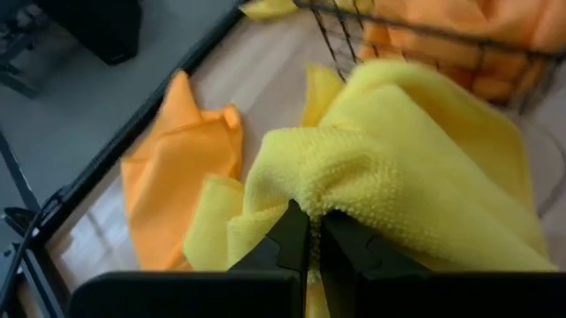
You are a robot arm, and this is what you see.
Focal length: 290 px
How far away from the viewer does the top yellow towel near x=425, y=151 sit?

4.3 in

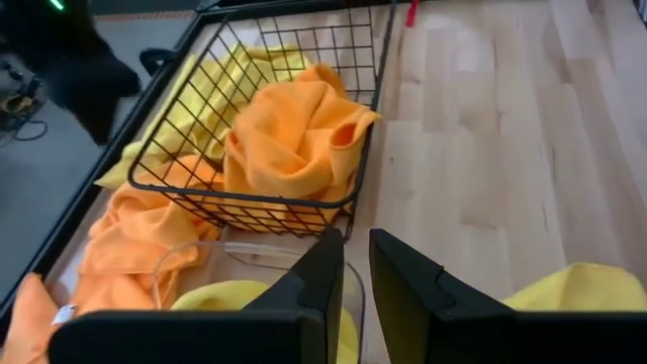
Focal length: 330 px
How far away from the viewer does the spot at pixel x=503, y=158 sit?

14.3 in

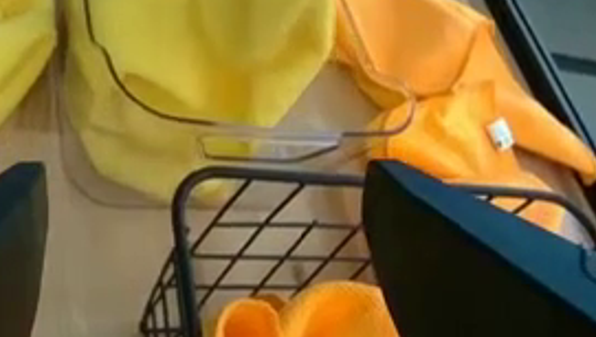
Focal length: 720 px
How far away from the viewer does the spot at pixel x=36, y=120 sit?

15.1 in

